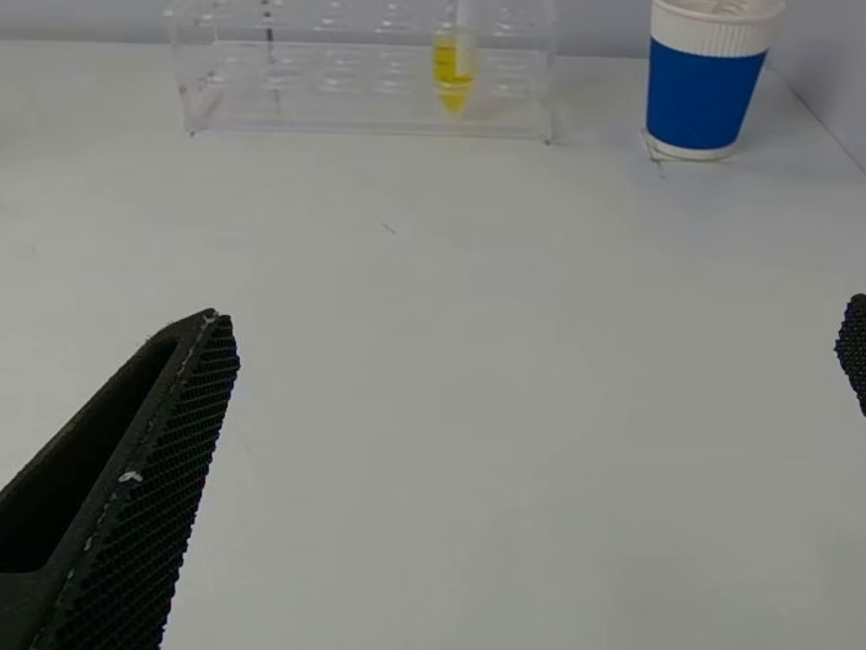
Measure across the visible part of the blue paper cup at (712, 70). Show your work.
Physical span: about 6.3 cm
Edges: (649, 67), (758, 73)
Span in the image = sqrt((758 - 649)^2 + (73 - 67)^2) = 109 px
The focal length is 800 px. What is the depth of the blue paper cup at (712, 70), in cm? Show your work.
Distance from the camera = focal length * physical span / span in the image = 800 * 6.3 / 109 = 46.2 cm
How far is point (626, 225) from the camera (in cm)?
43.8
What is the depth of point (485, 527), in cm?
27.1
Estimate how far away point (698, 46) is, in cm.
45.6
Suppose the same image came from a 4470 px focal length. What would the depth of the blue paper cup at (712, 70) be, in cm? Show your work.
Distance from the camera = focal length * physical span / span in the image = 4470 * 6.3 / 109 = 258.4 cm
